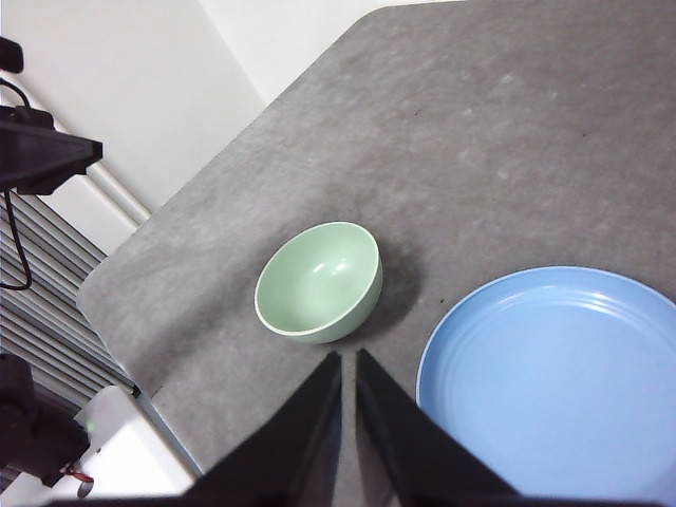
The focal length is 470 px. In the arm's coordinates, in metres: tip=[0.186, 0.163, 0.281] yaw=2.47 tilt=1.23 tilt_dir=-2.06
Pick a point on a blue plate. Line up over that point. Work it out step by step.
Blue plate: pixel (560, 381)
Where the gripper would land: below the image
Error right in the image ~ 0.050 m
Error up in the image ~ 0.125 m
Image right, in the arm's axes = (cos(yaw), sin(yaw)) = (cos(2.47), sin(2.47)) = (-0.783, 0.622)
Image up, in the arm's axes = (-sin(yaw), cos(yaw)) = (-0.622, -0.783)
Move = error right * image right + error up * image up = 0.050 * (-0.783, 0.622) + 0.125 * (-0.622, -0.783) = (-0.117, -0.067) m
Goal = tip + move = (0.186, 0.163) + (-0.117, -0.067) = (0.069, 0.096) m
Length of the move = sqrt((-0.117)**2 + (-0.067)**2) = 0.135 m
Lined up to begin with (within 0.02 m)? 0.135 >= 0.02, so no
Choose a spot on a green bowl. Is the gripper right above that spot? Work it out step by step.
Green bowl: pixel (319, 280)
Where the gripper would land: below the image
Error right in the image ~ -0.153 m
Error up in the image ~ 0.295 m
Image right, in the arm's axes = (cos(yaw), sin(yaw)) = (cos(2.47), sin(2.47)) = (-0.783, 0.622)
Image up, in the arm's axes = (-sin(yaw), cos(yaw)) = (-0.622, -0.783)
Move = error right * image right + error up * image up = -0.153 * (-0.783, 0.622) + 0.295 * (-0.622, -0.783) = (-0.064, -0.326) m
Goal = tip + move = (0.186, 0.163) + (-0.064, -0.326) = (0.122, -0.163) m
Length of the move = sqrt((-0.064)**2 + (-0.326)**2) = 0.332 m
Lined up (within 0.02 m)? 0.332 >= 0.02, so no
